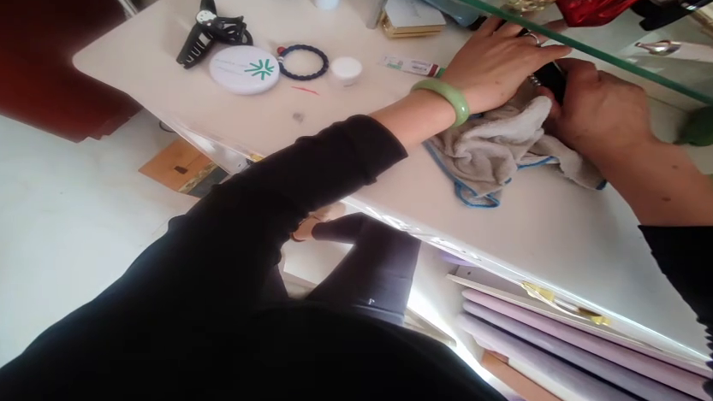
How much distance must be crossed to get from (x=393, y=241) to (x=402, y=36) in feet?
1.53

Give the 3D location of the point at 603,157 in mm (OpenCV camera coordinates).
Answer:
(242, -59, 295)

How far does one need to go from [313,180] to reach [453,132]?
0.17 meters

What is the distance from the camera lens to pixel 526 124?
0.28 metres

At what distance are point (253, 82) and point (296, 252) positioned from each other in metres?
0.81

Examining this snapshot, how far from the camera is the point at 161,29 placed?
0.25m

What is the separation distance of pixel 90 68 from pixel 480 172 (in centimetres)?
45.5

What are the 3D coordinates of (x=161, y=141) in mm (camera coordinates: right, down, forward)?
(-796, -313, 958)

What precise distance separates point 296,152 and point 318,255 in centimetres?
81.5

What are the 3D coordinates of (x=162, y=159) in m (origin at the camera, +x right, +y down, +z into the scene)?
(-0.558, -0.153, 0.682)

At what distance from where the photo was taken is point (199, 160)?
0.71m

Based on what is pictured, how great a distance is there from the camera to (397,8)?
299mm

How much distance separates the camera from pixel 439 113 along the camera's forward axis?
24.3 centimetres

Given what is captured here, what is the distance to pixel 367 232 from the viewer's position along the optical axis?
1.997ft

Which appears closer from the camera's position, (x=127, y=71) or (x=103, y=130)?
(x=127, y=71)

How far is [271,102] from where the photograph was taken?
0.887 ft

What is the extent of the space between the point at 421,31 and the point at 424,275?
1035 millimetres

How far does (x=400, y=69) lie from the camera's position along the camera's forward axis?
0.31 meters

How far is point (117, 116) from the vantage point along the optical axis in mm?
836
